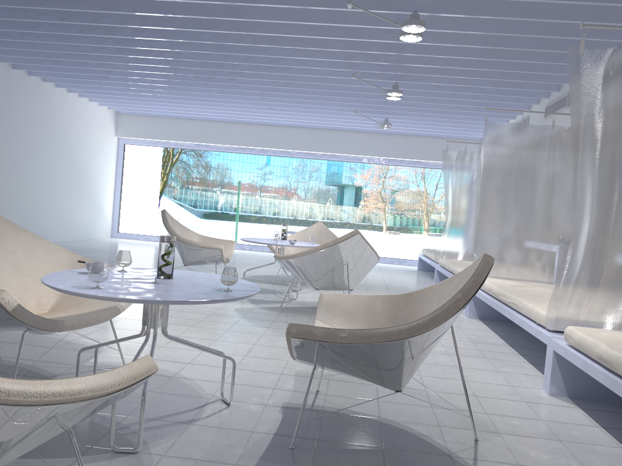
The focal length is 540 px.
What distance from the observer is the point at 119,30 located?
5.42 meters

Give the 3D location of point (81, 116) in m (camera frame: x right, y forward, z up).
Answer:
(-3.94, 9.23, 1.99)

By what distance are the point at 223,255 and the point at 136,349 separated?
2266 mm

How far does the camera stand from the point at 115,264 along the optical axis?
667cm

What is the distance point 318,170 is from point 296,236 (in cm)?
553

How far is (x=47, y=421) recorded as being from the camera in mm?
1069

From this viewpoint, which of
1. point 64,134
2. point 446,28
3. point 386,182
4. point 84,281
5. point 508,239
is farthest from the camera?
point 386,182

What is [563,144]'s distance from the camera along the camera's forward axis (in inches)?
196

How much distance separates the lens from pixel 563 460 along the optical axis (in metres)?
2.05

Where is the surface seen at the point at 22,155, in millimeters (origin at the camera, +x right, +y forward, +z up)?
(-4150, 7756, 1115)

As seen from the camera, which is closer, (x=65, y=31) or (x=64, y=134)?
(x=65, y=31)

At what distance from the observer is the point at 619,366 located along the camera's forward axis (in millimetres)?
2163

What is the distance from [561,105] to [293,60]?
2.99m

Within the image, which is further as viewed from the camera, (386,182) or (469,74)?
(386,182)

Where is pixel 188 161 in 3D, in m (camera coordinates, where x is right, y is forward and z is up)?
(-2.78, 12.25, 1.64)

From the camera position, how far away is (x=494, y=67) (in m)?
5.44

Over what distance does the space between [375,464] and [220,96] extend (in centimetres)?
711

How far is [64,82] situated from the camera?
8.04 meters

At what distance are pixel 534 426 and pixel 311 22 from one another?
3555mm

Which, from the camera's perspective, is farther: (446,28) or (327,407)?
(446,28)

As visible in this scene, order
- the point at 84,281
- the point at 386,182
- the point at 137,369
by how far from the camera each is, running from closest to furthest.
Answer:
the point at 137,369 → the point at 84,281 → the point at 386,182

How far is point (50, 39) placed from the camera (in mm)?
5852

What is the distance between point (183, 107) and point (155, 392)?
7.64m
